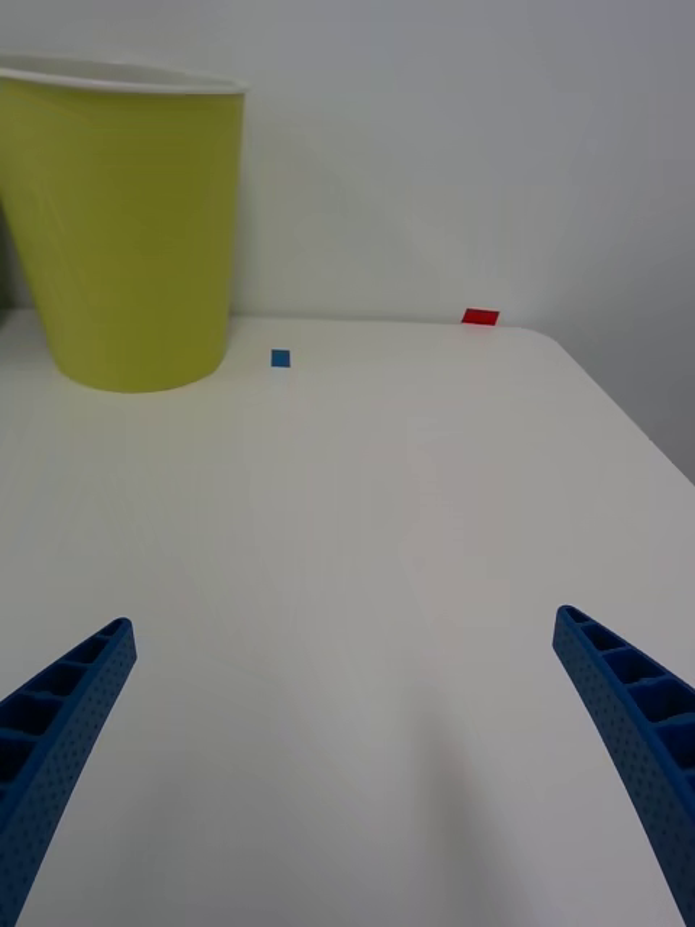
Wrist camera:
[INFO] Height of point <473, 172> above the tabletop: 16.9 centimeters.
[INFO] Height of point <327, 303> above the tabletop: 1.9 centimeters.
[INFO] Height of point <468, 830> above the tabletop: 0.0 centimeters.
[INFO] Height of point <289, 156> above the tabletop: 16.8 centimeters.
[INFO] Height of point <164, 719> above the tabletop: 0.0 centimeters.
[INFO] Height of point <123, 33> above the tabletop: 25.0 centimeters.
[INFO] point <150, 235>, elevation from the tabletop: 13.5 centimeters.
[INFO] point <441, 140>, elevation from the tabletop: 19.5 centimeters.
